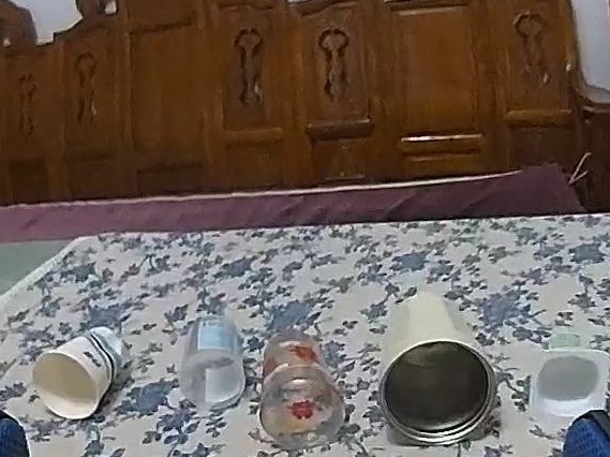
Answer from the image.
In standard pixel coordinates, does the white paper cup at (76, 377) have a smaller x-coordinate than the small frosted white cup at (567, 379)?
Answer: yes
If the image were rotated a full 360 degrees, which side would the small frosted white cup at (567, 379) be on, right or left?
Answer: right
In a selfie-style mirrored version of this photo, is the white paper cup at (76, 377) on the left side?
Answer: no
